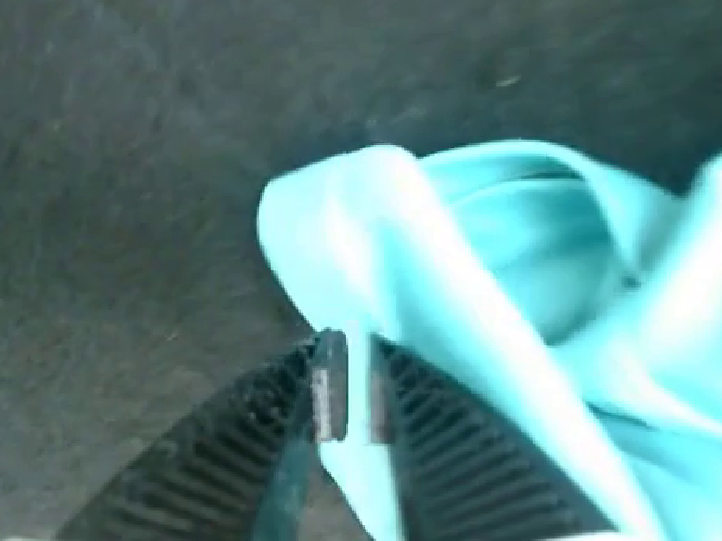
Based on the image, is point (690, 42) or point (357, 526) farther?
point (357, 526)

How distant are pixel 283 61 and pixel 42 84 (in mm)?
45

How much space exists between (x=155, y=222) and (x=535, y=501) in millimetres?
92

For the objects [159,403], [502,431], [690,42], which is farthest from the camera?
[159,403]

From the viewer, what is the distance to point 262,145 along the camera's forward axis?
0.137m

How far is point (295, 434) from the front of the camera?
0.351 feet

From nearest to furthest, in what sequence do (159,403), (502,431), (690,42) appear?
1. (502,431)
2. (690,42)
3. (159,403)

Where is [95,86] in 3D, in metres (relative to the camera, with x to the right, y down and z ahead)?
(-0.050, -0.035, 0.133)

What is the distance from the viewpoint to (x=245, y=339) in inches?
6.10

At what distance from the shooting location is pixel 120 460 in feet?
0.551

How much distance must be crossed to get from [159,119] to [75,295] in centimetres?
4.3

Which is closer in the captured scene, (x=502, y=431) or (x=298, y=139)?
(x=502, y=431)

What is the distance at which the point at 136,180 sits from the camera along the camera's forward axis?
0.140m

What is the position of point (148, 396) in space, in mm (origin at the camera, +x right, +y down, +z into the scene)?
(-47, 28, 161)

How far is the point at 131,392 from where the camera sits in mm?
160

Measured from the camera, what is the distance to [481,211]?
0.131m

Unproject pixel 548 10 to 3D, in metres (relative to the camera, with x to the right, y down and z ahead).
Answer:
(0.034, -0.047, 0.127)

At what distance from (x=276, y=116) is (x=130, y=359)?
0.064 meters

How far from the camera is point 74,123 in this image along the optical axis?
135 millimetres

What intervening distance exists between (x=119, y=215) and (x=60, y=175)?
0.014m

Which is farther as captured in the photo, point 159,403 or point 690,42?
point 159,403

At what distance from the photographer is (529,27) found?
0.128 meters

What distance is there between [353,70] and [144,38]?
3.9cm
